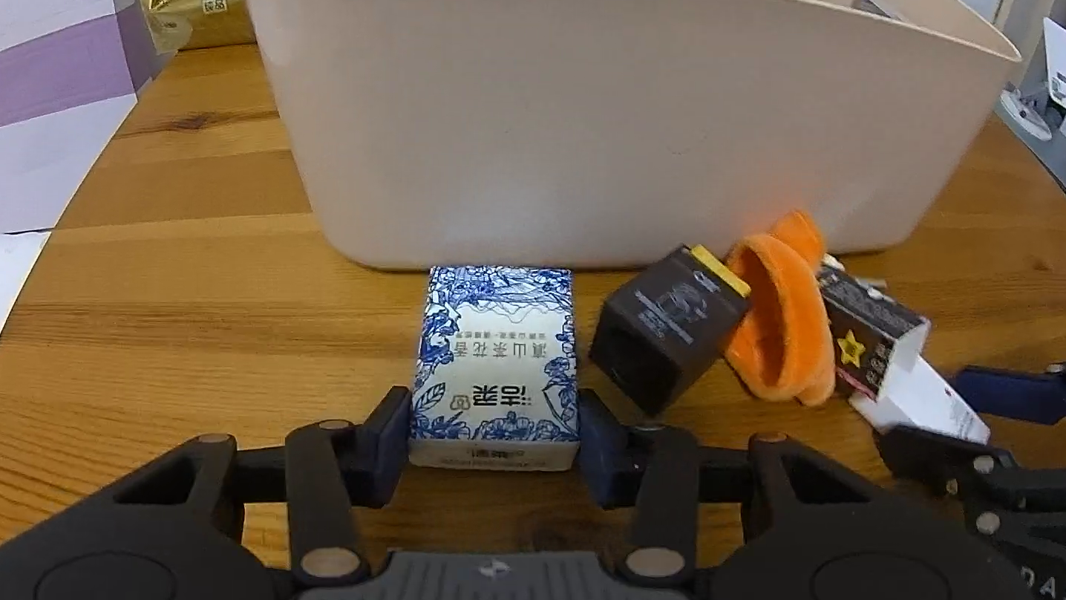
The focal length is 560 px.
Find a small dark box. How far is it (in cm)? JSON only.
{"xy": [664, 328], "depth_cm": 15.8}
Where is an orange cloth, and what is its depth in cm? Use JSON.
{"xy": [783, 355], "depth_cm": 16.3}
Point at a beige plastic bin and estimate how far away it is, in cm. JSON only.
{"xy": [520, 63], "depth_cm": 13.1}
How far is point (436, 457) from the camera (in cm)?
14.6
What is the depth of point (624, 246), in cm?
19.3
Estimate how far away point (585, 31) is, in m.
0.123
